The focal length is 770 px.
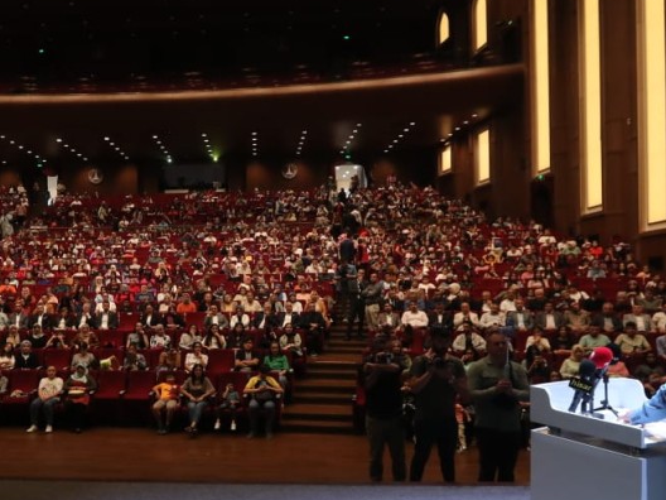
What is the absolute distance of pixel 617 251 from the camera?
15126 millimetres

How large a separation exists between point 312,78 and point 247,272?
10610 mm

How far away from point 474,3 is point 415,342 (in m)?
17.8

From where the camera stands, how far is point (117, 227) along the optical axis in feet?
70.1

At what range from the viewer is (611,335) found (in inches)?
405

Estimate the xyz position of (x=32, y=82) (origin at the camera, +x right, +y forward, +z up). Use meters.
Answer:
(-9.69, 23.70, 5.42)

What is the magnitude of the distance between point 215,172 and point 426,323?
78.3 feet

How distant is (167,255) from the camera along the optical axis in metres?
17.3

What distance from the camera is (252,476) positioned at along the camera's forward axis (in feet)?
20.1

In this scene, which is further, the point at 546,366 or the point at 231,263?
the point at 231,263

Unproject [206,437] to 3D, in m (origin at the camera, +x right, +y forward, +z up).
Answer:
(-1.45, 8.56, -2.14)

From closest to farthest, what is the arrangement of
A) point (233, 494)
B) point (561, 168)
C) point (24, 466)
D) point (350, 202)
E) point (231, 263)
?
point (233, 494)
point (24, 466)
point (231, 263)
point (561, 168)
point (350, 202)

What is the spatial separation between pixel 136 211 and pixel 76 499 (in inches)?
754

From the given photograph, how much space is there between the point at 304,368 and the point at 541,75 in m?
12.2

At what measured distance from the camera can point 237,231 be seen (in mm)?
20298

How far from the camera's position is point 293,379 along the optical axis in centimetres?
1012

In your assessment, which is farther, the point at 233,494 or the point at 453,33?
the point at 453,33

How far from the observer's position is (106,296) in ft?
41.4

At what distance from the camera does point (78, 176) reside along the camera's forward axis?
32.0 m

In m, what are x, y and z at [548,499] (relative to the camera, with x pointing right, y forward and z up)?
(0.86, 3.25, -1.02)

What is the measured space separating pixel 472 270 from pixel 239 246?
18.2 ft

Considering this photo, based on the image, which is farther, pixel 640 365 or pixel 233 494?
pixel 640 365

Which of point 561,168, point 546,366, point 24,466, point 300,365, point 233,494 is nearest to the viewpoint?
point 233,494
